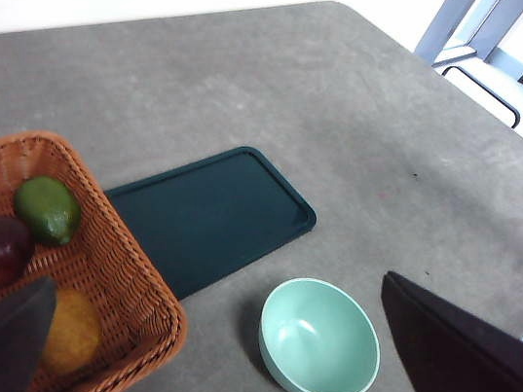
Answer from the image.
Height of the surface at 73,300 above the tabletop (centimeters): 6.0
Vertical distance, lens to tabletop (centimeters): 43.1
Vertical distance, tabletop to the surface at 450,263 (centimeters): 0.0
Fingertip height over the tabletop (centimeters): 32.4
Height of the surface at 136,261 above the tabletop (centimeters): 6.4
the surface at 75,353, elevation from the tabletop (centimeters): 4.7
